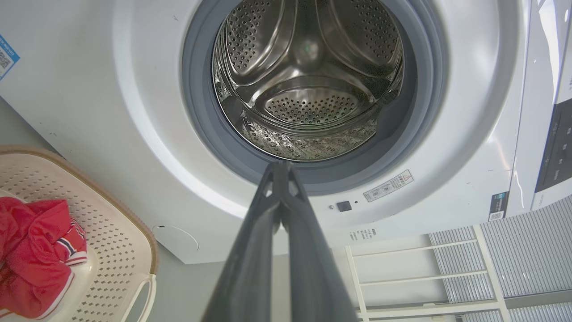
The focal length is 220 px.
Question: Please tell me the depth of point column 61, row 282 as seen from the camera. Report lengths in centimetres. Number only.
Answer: 29.6

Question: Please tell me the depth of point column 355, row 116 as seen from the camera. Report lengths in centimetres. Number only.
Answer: 73.2

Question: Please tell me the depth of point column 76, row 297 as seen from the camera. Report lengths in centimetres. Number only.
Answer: 37.6

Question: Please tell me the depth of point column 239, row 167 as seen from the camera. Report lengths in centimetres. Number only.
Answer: 38.0

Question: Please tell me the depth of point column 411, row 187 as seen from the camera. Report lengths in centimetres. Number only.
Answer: 36.0

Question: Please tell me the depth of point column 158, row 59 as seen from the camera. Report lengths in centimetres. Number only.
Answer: 29.4

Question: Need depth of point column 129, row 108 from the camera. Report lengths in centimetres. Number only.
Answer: 32.1

